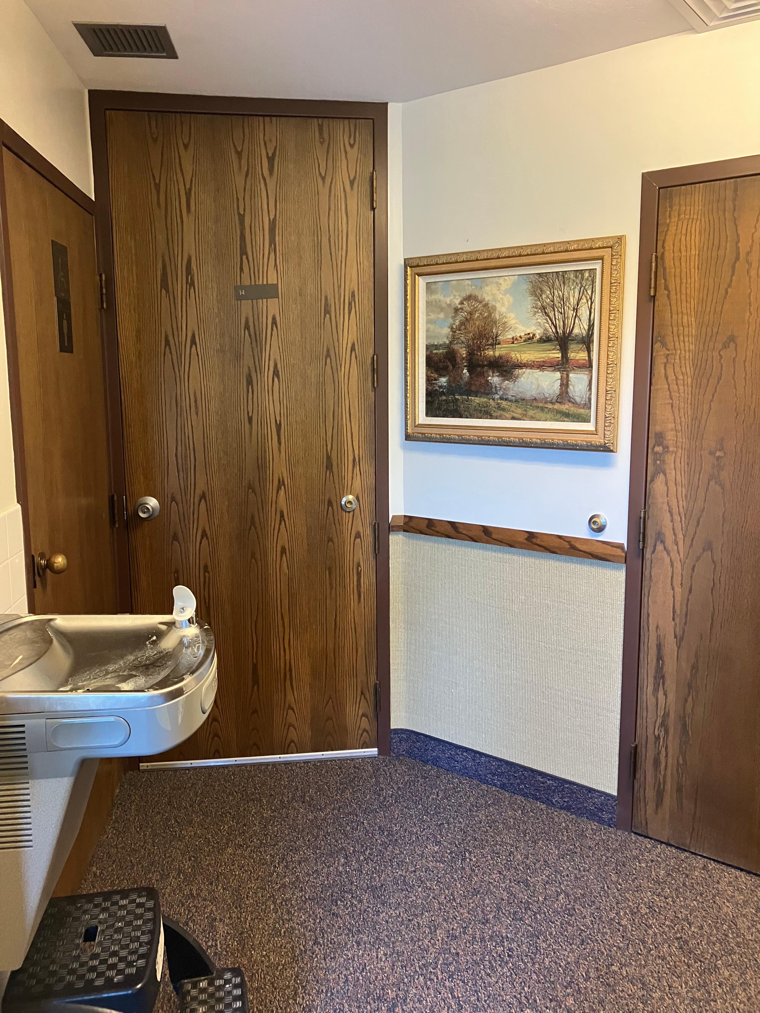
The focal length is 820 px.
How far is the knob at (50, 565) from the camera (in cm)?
212.8
